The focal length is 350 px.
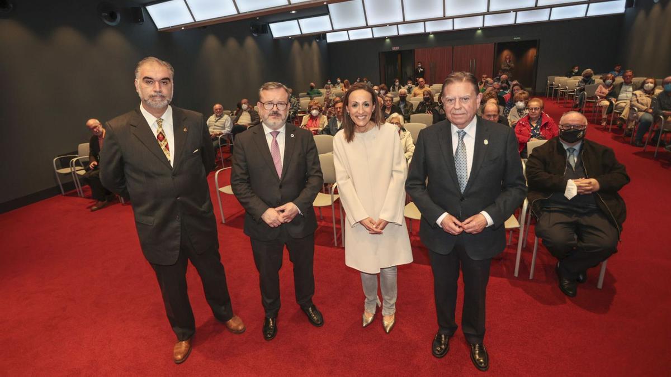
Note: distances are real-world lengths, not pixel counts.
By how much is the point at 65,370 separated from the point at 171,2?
953 cm

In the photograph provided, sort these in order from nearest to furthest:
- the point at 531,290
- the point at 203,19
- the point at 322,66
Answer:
the point at 531,290 → the point at 203,19 → the point at 322,66

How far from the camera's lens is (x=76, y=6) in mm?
7297

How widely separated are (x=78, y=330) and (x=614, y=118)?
1199 centimetres

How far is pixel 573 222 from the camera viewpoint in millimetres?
2979

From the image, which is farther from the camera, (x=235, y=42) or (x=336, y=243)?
(x=235, y=42)

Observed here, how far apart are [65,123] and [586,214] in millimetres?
8903

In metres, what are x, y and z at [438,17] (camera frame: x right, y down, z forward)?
(3.29, -5.50, 11.21)

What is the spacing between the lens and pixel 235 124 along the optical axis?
905 centimetres

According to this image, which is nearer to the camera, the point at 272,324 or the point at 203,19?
the point at 272,324

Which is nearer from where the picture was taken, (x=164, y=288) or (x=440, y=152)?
(x=440, y=152)

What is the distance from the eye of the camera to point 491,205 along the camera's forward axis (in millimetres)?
1966

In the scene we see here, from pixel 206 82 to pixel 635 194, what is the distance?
11.2m

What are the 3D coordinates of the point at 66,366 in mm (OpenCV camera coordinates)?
(-2007, 1326, 2609)

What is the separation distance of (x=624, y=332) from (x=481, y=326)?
3.90 feet

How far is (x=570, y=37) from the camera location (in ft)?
53.5

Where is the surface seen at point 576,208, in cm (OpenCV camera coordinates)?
(206, 17, 299)

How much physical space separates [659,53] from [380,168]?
48.3 ft

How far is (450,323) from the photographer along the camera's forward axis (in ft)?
7.79

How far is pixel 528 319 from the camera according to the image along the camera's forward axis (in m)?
2.72

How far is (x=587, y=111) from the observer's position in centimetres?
1159

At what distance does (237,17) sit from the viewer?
352 inches

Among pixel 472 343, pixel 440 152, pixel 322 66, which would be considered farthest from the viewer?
pixel 322 66
